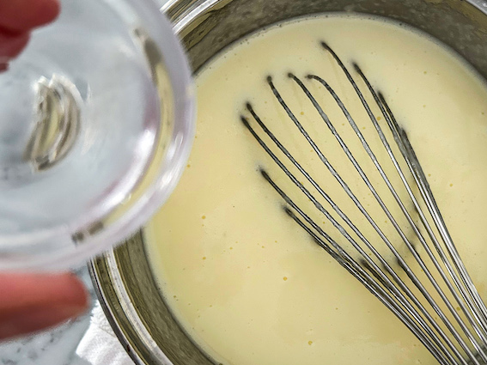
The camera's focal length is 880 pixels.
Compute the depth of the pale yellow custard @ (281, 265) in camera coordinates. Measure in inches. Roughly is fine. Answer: Maybe 15 inches.
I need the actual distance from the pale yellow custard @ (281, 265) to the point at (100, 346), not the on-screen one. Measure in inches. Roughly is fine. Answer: Looks like 4 inches.
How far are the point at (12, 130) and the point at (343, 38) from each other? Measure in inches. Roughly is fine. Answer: They're about 6 inches apart.
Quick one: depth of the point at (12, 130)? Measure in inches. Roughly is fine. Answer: Close to 14 inches.
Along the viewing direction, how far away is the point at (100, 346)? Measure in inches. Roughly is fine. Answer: About 15 inches from the camera.
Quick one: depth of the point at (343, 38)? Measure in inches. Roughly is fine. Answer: Approximately 16 inches.
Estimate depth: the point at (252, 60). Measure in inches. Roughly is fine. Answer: Roughly 16 inches.
